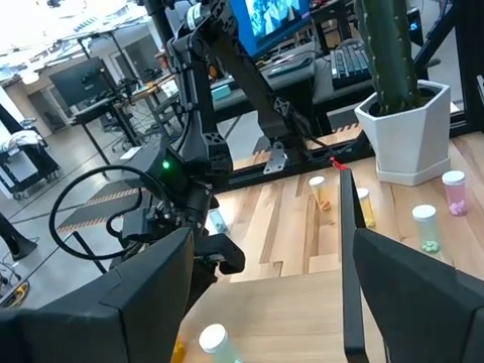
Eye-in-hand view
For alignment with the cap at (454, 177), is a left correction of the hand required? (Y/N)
N.
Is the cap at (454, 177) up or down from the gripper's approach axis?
In the gripper's own frame, the vertical direction toward the cap at (454, 177) is down.
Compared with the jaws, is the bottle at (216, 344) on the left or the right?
Easy: left.
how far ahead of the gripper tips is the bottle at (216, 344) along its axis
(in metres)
About 0.136 m, forward only.
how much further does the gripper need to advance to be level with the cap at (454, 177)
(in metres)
The cap at (454, 177) is 0.324 m ahead.
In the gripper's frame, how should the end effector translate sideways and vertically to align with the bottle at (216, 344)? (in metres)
The gripper should go 0.037 m to the left and 0.187 m down.
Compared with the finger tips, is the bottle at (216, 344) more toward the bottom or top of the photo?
The bottle at (216, 344) is closer to the bottom edge than the finger tips.
